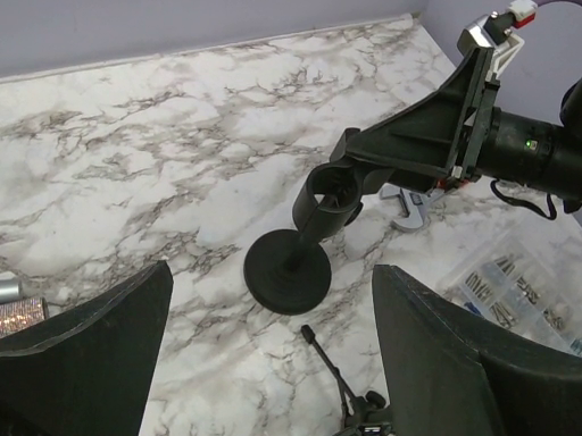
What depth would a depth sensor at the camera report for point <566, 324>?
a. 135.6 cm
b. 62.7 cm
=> b
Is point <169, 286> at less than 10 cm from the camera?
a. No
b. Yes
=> a
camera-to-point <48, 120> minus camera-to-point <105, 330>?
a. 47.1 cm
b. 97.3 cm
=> a
